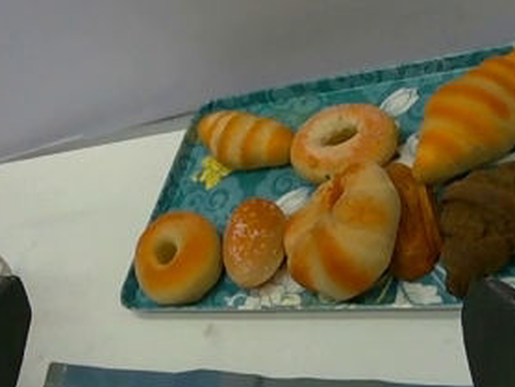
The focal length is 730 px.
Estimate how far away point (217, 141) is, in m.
0.72
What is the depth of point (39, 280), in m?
0.78
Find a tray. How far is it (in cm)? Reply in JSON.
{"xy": [401, 89], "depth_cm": 68.4}
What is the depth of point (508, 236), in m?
0.50
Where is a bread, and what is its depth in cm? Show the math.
Location: (339, 239)
Endpoints: (302, 284), (392, 185)
Size in pixels = √((392 − 302)² + (284 − 185)²) = 134 px
Real size ≈ 10.1 cm
Depth = focal length × real size ÷ size in pixels = 730 × 10.1 ÷ 134 = 55.0 cm
